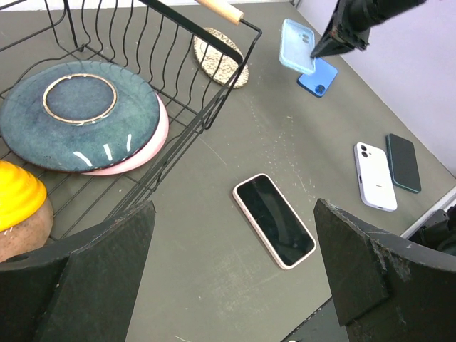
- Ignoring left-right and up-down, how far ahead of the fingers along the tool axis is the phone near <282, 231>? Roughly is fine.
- Approx. 13 cm.
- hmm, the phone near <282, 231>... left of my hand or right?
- Right.
